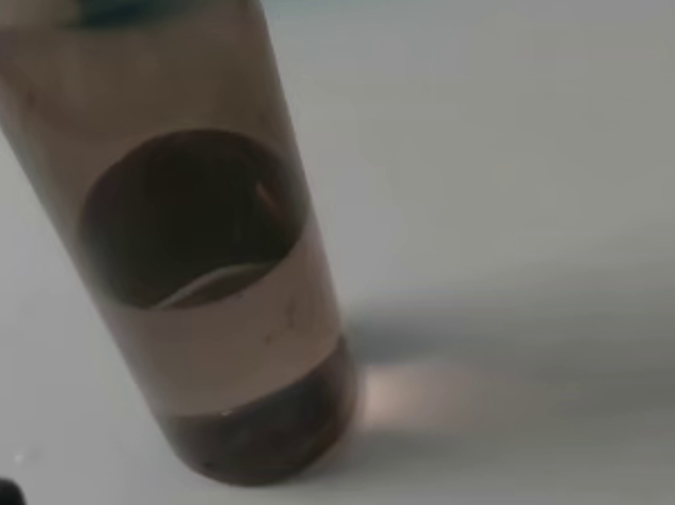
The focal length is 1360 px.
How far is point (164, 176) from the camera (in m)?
0.31
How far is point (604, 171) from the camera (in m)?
0.50
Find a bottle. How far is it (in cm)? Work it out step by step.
Location: (124, 66)
Edges: (36, 190), (274, 62)
Span in pixels = sqrt((274 - 36)^2 + (190 - 62)^2) = 270 px
True span: about 6.1 cm
Depth = focal length * true span / span in pixels = 1360 * 6.1 / 270 = 30.7 cm
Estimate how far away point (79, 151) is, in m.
0.30
